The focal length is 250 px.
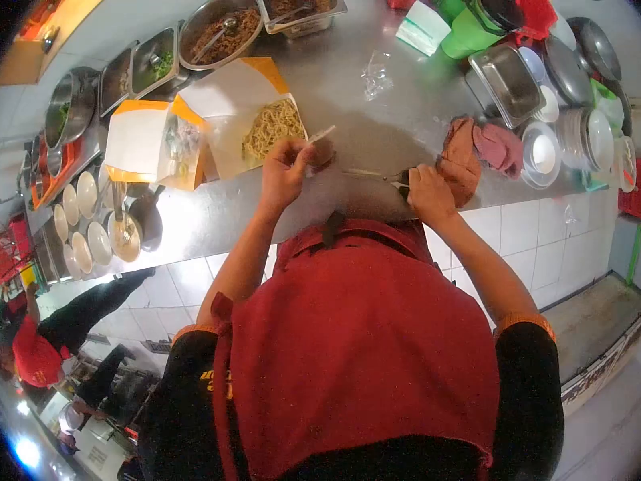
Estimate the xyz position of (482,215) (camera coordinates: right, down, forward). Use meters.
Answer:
(1.081, -0.168, 1.393)

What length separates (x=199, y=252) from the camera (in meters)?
0.619

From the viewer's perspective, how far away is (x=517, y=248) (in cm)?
138.3

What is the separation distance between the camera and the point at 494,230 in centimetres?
137.7

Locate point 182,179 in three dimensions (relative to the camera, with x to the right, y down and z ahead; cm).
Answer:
(-34.7, -15.2, 53.7)

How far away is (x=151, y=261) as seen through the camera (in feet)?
2.117

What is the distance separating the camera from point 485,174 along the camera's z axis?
0.473 meters

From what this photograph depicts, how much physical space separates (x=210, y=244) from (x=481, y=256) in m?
0.613

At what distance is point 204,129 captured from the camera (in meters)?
0.441

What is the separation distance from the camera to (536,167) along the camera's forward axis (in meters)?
0.386

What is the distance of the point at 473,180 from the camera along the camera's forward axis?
18.48 inches

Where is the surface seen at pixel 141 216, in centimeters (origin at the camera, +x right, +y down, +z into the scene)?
(-53.3, -7.1, 58.9)

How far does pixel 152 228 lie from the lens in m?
0.611
